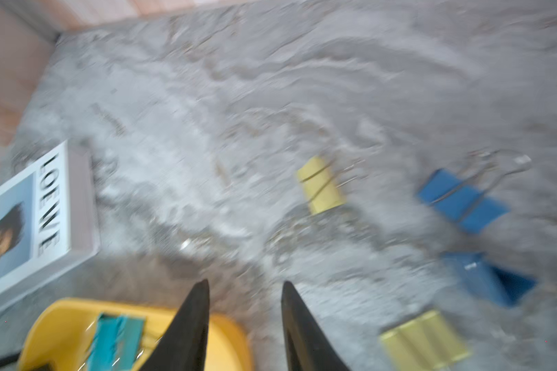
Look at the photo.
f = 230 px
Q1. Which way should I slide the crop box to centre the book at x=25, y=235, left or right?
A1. left

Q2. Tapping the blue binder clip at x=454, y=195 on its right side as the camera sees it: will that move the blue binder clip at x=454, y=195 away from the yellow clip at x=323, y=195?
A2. no

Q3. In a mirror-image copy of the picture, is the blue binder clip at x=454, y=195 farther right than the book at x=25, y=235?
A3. no

